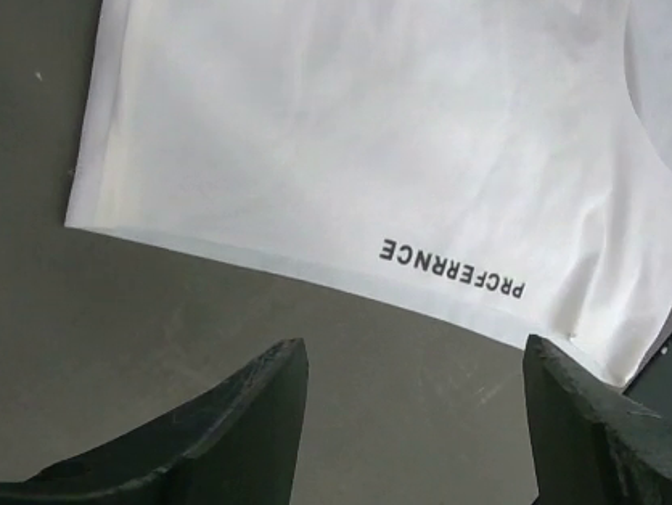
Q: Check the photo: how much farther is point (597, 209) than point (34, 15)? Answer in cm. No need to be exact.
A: Around 11 centimeters deeper.
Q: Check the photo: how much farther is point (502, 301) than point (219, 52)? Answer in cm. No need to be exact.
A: Around 7 centimeters deeper.
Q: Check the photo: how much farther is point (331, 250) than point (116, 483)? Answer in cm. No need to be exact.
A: Around 17 centimeters deeper.
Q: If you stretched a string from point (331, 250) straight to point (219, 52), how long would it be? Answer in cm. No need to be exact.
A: Somewhere around 8 centimeters.
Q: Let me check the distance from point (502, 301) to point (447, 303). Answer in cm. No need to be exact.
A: 3 centimeters
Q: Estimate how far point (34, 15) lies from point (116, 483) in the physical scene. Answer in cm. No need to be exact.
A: roughly 16 centimeters
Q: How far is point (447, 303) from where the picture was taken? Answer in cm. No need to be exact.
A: It's 27 centimeters away.
